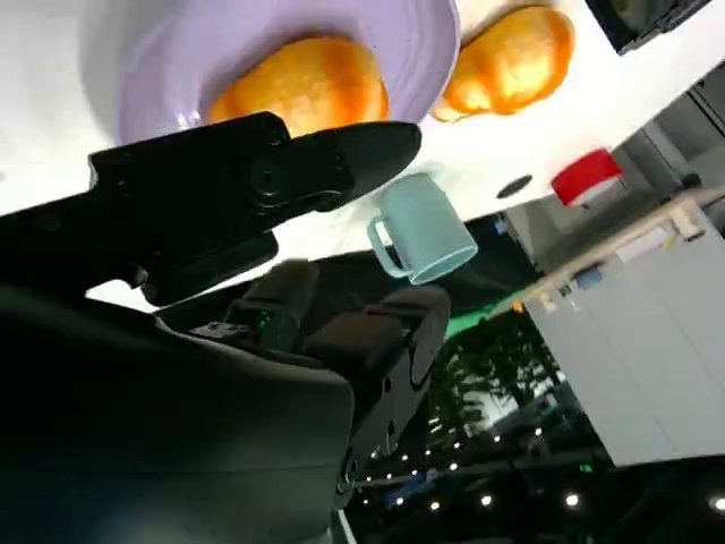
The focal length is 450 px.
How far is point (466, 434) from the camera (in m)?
4.102
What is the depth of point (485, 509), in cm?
401.0
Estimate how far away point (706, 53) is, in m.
0.502
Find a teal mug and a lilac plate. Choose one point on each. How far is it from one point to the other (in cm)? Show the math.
Teal mug: at (421, 232), depth ~ 43.3 cm
Lilac plate: at (182, 68), depth ~ 21.4 cm
Gap in the image plane ~ 15.6 cm
Depth gap = 43.3 - 21.4 = 21.9 cm
Total distance = sqrt(gap in the image plane**2 + depth gap**2) = sqrt(15.6**2 + 21.9**2) = 26.9 cm
